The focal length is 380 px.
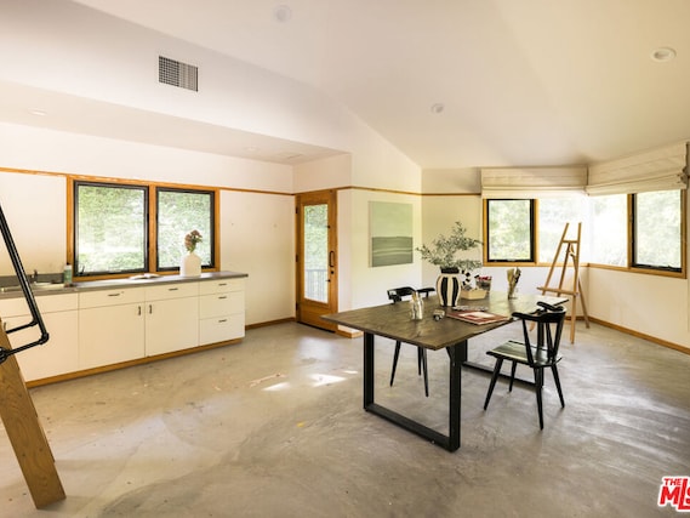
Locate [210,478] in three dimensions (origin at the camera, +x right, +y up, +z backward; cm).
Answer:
(-79, -129, -217)

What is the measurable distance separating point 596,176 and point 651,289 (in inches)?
69.7

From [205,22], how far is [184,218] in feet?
7.84

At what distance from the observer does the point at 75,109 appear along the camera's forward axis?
10.8ft

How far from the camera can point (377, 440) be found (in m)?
2.61

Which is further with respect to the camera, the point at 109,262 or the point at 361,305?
the point at 361,305

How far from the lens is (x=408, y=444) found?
8.45 ft

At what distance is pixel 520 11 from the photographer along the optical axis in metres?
3.28

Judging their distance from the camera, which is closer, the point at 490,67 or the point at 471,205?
the point at 490,67

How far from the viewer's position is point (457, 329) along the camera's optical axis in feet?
8.61

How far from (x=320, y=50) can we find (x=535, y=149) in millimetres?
3348

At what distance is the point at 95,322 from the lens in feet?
11.9

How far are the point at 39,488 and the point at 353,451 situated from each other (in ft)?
5.75

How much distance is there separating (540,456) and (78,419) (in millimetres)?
3318

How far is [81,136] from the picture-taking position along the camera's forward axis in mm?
4018

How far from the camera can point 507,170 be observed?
19.7ft

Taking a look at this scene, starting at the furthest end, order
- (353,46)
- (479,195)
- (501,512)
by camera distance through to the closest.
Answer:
(479,195), (353,46), (501,512)

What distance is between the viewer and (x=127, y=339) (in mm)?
3857

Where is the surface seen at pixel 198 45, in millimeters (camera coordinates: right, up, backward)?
(-1447, 2099, -3644)

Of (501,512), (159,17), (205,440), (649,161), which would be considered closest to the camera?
(501,512)

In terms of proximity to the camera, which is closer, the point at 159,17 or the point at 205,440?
the point at 205,440

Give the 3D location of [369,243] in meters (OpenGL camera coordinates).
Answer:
(0.34, 0.22, -5.38)

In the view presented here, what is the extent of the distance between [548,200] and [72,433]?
663 centimetres
